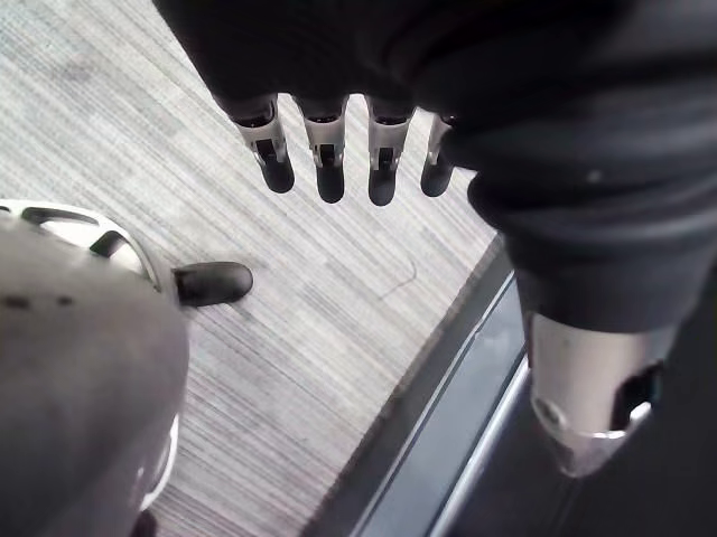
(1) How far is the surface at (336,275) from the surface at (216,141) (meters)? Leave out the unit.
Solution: 0.289
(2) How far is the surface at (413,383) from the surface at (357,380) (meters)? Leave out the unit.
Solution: 0.099
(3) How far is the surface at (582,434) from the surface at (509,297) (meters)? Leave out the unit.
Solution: 0.525
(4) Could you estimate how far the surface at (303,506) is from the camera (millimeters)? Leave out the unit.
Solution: 526
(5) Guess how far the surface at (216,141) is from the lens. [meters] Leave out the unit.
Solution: 0.546
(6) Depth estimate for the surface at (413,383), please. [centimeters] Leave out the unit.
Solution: 59.1
